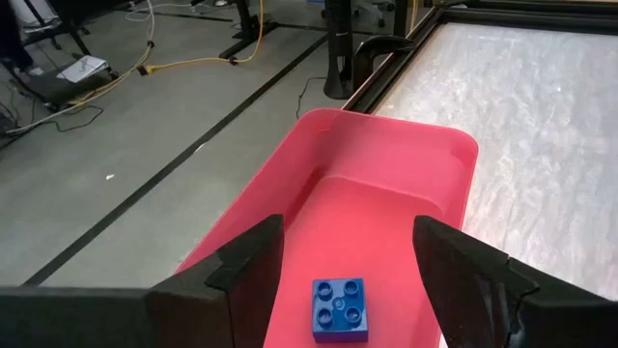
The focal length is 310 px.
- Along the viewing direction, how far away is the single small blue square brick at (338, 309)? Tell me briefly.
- Roughly 0.184 m.
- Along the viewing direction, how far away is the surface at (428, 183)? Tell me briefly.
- Roughly 0.248 m.
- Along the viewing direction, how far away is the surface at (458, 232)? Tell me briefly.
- Roughly 0.087 m.
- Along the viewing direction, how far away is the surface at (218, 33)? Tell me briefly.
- Roughly 2.874 m.
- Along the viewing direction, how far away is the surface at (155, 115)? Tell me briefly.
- Roughly 2.019 m.
